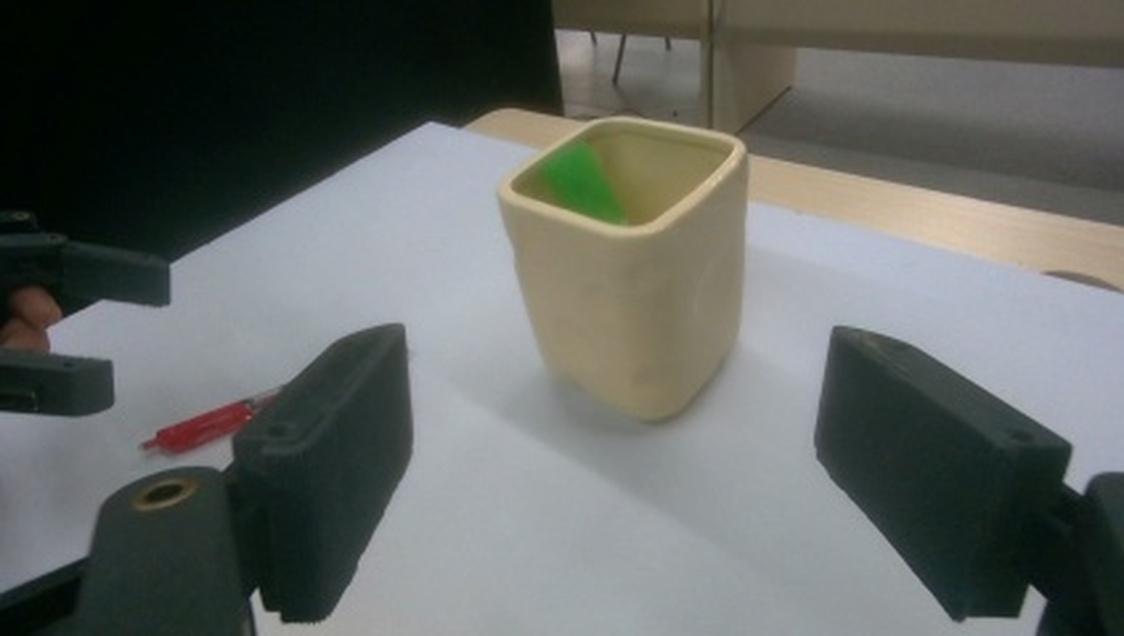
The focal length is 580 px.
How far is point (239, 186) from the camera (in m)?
0.894
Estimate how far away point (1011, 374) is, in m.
0.261
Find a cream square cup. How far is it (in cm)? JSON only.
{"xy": [629, 287], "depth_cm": 21.2}
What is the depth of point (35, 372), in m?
0.195
